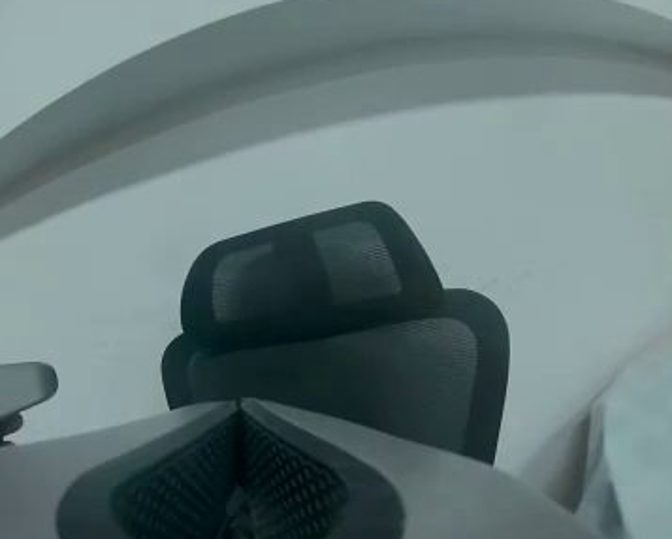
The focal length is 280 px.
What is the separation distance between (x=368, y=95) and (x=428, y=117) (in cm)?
12.3

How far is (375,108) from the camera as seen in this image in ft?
1.729

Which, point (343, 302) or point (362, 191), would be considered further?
point (362, 191)

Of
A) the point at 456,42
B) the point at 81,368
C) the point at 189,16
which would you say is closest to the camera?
the point at 189,16

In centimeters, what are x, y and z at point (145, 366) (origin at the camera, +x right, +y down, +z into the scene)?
(-38.3, 21.0, 48.3)

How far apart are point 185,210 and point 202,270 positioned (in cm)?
17.6

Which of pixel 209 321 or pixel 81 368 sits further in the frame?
pixel 81 368

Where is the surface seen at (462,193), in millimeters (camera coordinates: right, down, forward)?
(237, -137, 533)

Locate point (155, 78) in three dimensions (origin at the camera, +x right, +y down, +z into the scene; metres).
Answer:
(-0.314, -0.373, 0.402)

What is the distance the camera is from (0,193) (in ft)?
1.445

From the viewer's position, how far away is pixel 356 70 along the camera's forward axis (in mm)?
526

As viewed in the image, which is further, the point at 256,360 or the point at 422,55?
the point at 422,55

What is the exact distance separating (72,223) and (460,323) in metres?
0.812

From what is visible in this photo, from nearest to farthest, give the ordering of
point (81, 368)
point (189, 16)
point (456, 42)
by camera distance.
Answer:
point (189, 16) < point (81, 368) < point (456, 42)

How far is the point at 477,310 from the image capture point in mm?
409

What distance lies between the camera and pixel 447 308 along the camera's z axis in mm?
425

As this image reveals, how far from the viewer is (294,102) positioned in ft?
1.691

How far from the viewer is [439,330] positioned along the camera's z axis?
0.425 metres

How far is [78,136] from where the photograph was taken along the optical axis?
1.439ft

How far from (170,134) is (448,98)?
1.896 feet

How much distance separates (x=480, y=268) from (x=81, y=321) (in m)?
0.845

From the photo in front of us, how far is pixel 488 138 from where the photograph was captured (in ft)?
1.779

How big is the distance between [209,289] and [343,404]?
0.273 meters
